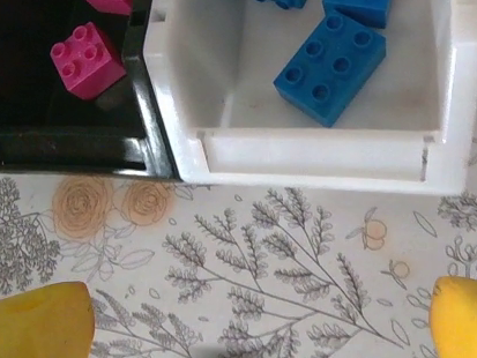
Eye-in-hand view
### If we want the pink brick at pixel [87, 61] and the dark-blue studded plastic brick at pixel [330, 67] less likely to touch, which way should the pink brick at pixel [87, 61] be nudged sideways in the picture, right or left?
1. right
2. left
2.

### In standard pixel coordinates, does the pink brick at pixel [87, 61] have a larger x-coordinate than the dark-blue studded plastic brick at pixel [330, 67]?
1. no
2. yes
1.

